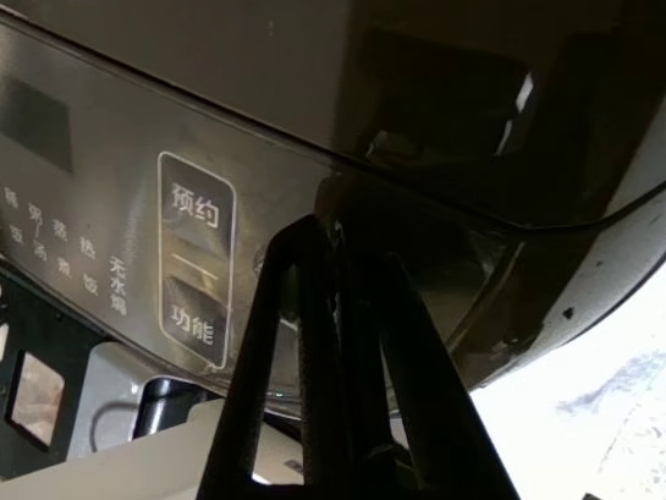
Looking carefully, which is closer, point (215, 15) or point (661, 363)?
point (215, 15)

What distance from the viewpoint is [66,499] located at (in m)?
0.328

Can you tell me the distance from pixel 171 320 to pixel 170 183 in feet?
0.107

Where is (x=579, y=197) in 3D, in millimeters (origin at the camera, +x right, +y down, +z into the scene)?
(30, -6, 102)

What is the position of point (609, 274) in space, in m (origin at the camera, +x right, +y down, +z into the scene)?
(0.040, 0.004, 0.122)

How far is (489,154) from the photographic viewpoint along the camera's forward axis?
0.103 m

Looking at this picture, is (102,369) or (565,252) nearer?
(565,252)

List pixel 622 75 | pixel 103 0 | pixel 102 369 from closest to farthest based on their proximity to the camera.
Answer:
pixel 622 75 → pixel 103 0 → pixel 102 369

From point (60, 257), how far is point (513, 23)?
0.119 meters

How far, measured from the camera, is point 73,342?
530 millimetres

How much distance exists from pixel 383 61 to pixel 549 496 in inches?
11.85

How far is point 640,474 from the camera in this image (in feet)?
1.092

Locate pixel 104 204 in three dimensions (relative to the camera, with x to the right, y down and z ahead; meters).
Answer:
(-0.046, -0.009, 0.155)

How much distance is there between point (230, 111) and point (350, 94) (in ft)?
0.075

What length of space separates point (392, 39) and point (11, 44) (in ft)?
0.283

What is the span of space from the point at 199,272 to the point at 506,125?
6.8 centimetres

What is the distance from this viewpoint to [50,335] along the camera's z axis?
1.785ft

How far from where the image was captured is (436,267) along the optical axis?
0.380 feet

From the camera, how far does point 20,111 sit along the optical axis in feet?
0.523

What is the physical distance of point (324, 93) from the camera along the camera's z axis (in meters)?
0.112

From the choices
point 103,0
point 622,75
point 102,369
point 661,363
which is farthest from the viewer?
point 102,369

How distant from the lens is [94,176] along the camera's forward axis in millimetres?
153

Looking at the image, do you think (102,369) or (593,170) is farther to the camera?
(102,369)
